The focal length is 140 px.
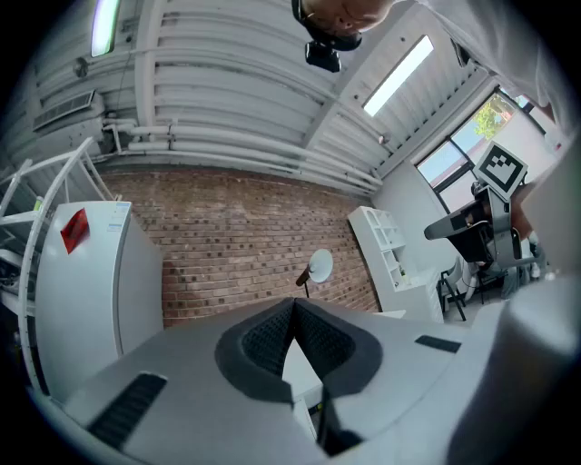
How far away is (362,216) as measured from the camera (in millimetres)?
1660

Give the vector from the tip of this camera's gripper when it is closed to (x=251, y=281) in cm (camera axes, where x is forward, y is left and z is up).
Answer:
(89.7, 31.6, -33.7)

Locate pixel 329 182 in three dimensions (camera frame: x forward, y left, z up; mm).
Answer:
(2076, -611, 780)

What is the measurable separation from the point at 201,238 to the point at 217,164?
0.889 meters

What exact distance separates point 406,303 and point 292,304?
1739mm

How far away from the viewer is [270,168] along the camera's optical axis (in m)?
1.653

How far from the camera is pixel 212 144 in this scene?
3.601 feet

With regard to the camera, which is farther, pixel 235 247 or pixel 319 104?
pixel 319 104

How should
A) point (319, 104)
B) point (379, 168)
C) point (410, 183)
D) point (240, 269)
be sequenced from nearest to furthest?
point (240, 269) < point (319, 104) < point (410, 183) < point (379, 168)

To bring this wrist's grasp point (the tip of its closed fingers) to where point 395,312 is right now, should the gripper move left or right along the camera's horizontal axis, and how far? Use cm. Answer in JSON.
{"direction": "right", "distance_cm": 73.3}

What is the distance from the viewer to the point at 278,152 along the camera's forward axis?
1.529 m

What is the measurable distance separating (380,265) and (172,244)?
2.057m

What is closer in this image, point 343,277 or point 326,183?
point 343,277

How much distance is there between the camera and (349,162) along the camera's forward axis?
2197 millimetres

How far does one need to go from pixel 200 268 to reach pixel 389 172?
3.295 meters

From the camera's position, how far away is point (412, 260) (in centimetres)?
186.9

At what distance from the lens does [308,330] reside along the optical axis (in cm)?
8.8

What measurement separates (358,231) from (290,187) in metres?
1.057

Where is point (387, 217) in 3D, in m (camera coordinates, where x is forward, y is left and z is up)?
(1.987, -1.571, 0.221)

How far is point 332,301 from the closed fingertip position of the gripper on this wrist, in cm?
135.0

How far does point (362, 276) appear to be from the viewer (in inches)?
61.52

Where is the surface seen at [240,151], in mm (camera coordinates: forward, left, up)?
(1232, 523, 812)

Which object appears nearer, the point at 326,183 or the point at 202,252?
the point at 202,252

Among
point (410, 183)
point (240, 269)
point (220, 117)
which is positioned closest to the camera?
point (240, 269)

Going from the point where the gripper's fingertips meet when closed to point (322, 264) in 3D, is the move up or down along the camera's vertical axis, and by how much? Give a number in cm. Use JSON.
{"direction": "down", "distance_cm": 11.0}

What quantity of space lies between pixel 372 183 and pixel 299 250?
2.133 m

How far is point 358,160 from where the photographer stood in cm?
218.7
